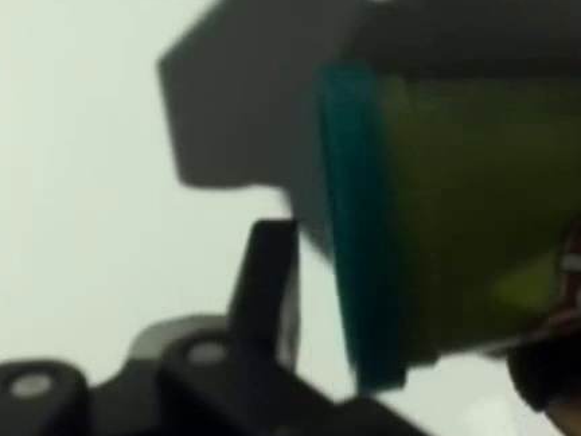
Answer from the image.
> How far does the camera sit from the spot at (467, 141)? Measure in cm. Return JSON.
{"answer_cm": 13.3}
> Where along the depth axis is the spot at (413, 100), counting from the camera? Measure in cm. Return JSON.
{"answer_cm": 13.8}
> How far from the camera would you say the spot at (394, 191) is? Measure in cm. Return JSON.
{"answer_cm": 13.1}
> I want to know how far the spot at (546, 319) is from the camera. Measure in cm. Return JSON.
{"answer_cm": 14.1}
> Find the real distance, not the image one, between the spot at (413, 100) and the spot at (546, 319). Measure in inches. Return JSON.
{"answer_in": 1.4}
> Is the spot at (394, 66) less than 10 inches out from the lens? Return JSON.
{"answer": true}
